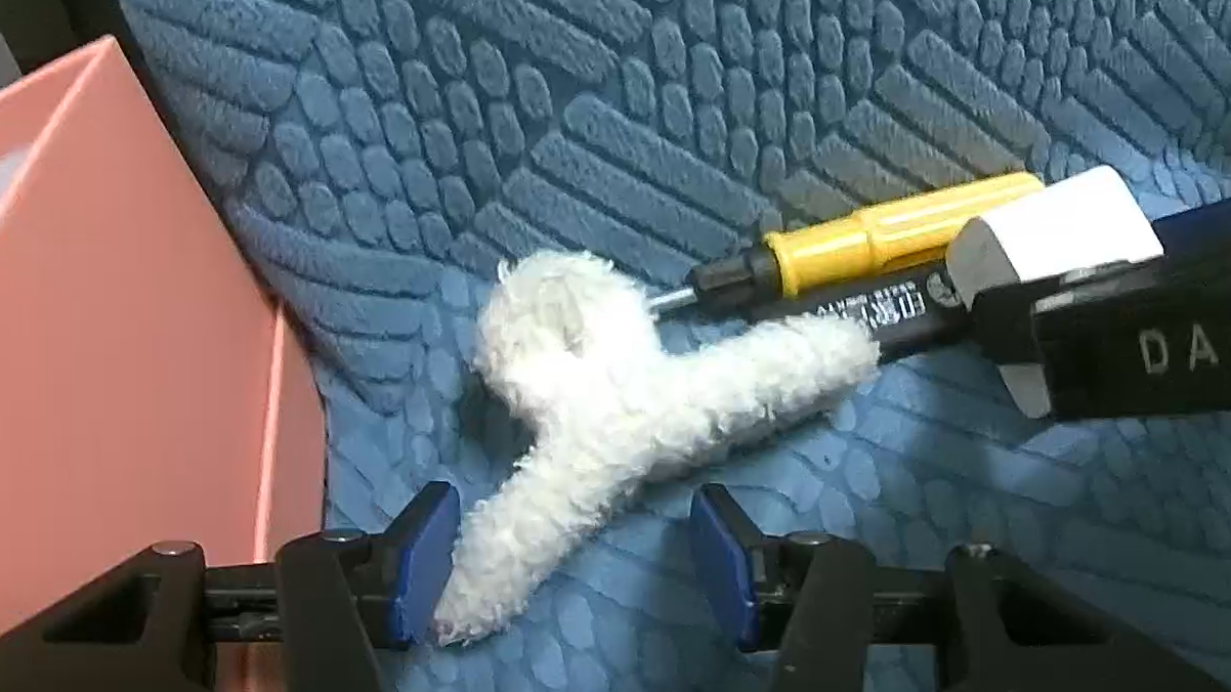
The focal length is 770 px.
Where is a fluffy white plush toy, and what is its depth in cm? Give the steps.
Position in the image: (569, 348)
Opposite edges: (506, 270), (648, 477)
Span in the image = √((648 - 506)² + (477 - 270)²) = 251 px
Physical span ≈ 5.6 cm
Depth = focal length × physical span / span in the image = 770 × 5.6 / 251 = 17.2 cm
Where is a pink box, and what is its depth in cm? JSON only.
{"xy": [35, 366], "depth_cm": 9.8}
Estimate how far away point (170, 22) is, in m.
0.14
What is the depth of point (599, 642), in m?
0.16
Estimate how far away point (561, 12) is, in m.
0.16
